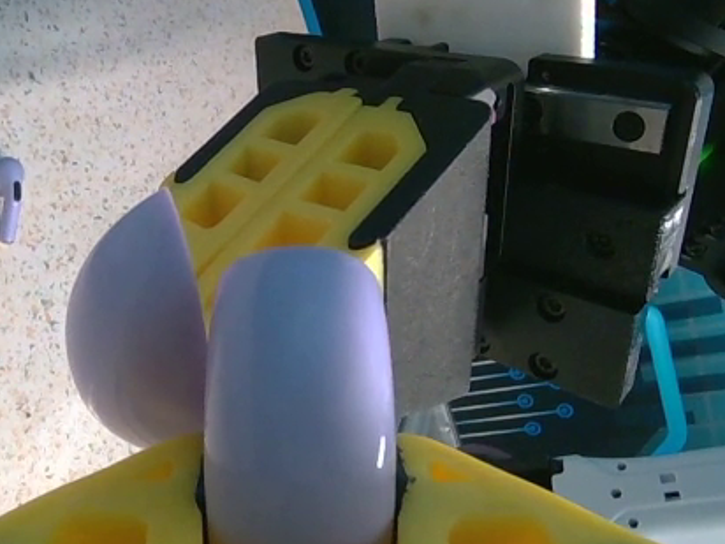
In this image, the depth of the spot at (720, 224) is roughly 0.211 meters.
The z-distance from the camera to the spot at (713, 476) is 0.412 meters.
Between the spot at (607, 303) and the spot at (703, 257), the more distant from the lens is the spot at (703, 257).
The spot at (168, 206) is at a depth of 0.090 meters.
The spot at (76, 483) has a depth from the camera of 0.074 meters.
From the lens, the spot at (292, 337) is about 0.068 meters away.
